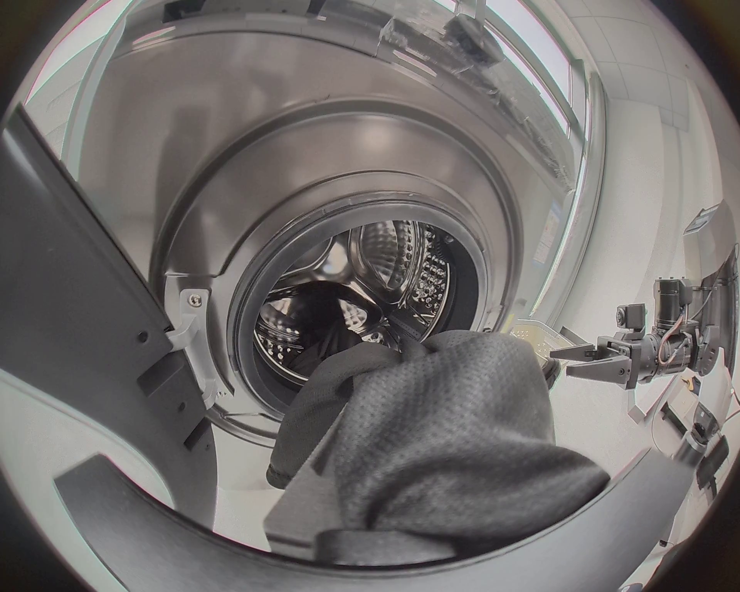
[request] So how far away from us is point (377, 284) in this picture?
(a) 543 millimeters
(b) 252 millimeters
[reply] a
[request] How far from the camera would you say point (288, 151) is?
(a) 224 millimeters
(b) 106 millimeters
[reply] b
[request] For the log: distance between point (288, 151) and point (523, 297)?
(a) 105 millimeters
(b) 391 millimeters
(c) 755 millimeters
(d) 202 millimeters
[reply] b
[request] Could you check if point (287, 237) is closer to the camera than 200 millimeters?
(a) No
(b) Yes
[reply] b
[request] ok so point (217, 211) and point (476, 137), which one is further away from the camera in this shot
(a) point (217, 211)
(b) point (476, 137)
[reply] b
